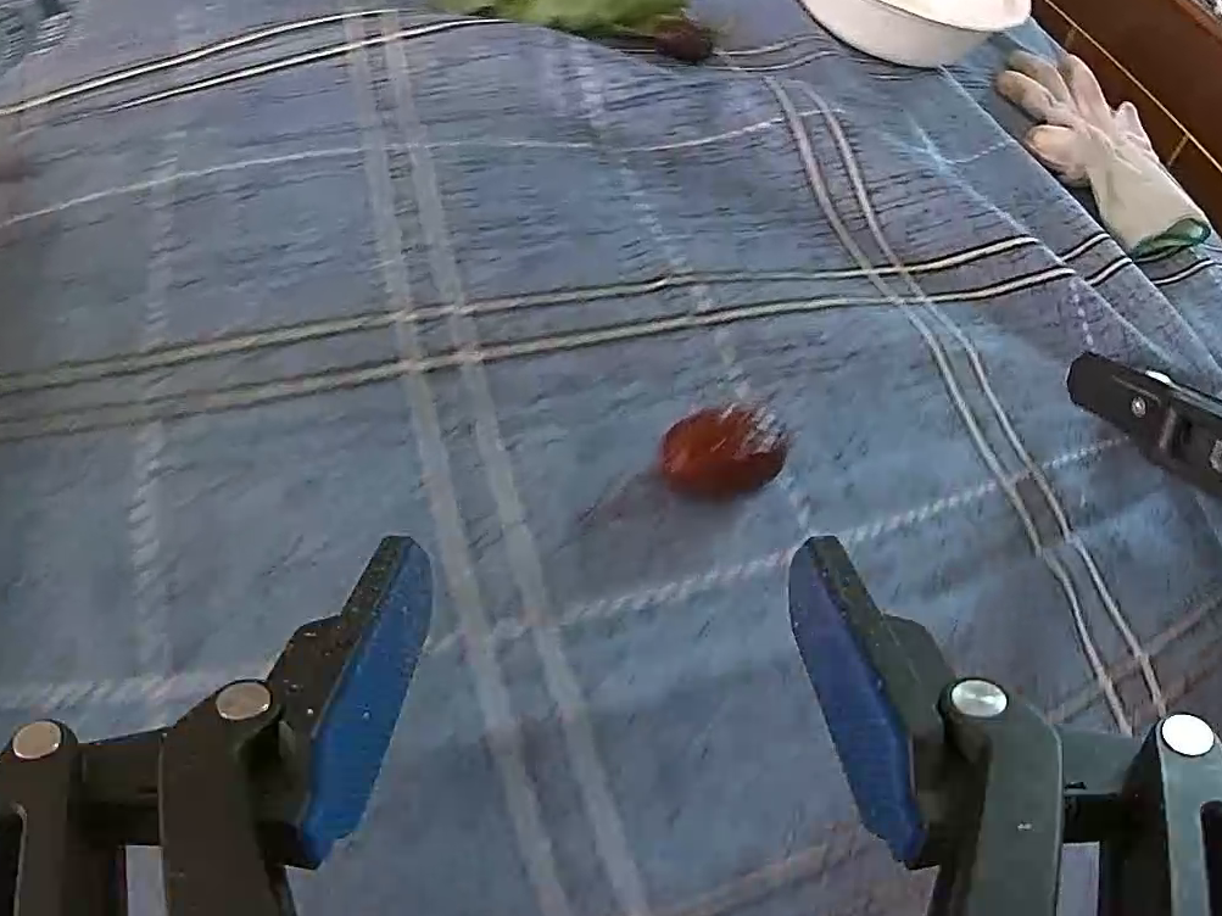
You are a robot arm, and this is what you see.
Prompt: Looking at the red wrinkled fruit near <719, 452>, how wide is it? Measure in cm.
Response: 2.3

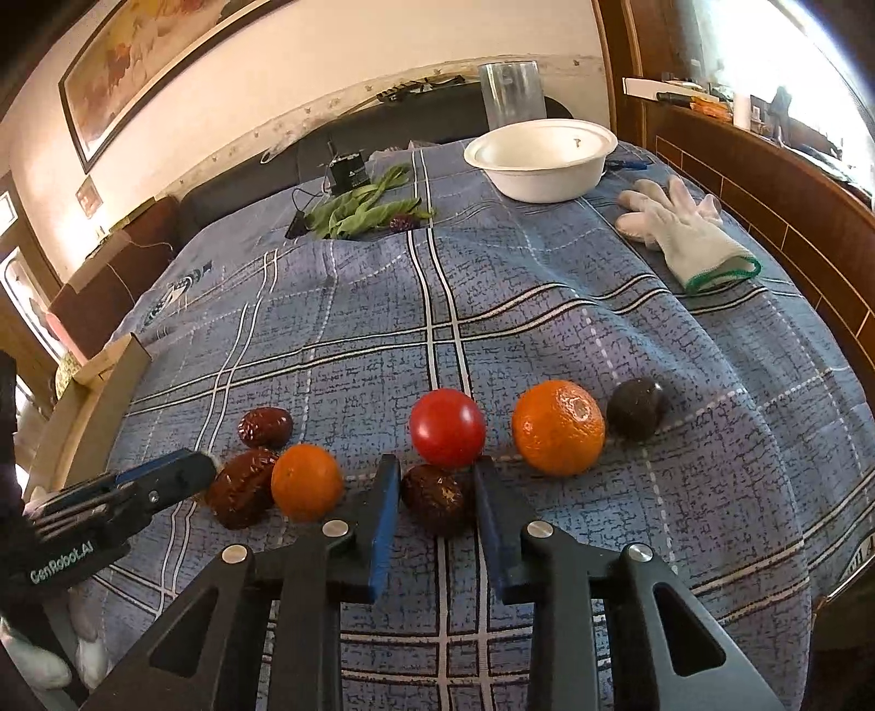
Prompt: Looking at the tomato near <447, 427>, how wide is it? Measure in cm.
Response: 2.8

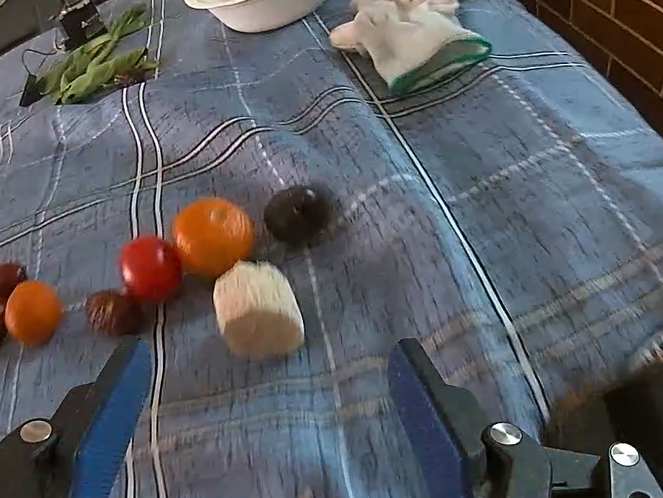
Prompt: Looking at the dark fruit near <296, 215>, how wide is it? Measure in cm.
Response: 3.3

